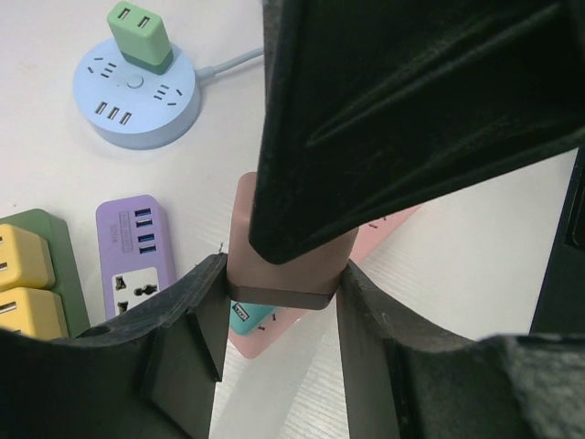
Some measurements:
From the camera, how far is the spot at column 390, row 136? Round it. Spell it out. eight centimetres
Kindly provide the distance between the spot at column 508, row 196 and the spot at column 515, row 325. Round it. Spell it out. thirteen centimetres
Between the spot at column 409, row 80 and the spot at column 390, row 136, how far is it? Round it. Spell it out. one centimetre
I need to know which is nearer the camera, the spot at column 409, row 80 or the spot at column 561, row 204. the spot at column 409, row 80
Is the spot at column 508, row 196 at less than 20 centimetres from the camera? Yes or no? no
Tell me how far into the scene the spot at column 72, row 183 sits, measured from the camera. Round it. Spell it out. thirty-two centimetres
How far away from the viewer does the spot at column 491, row 298 sit? Round it. Spell it out. thirty-three centimetres
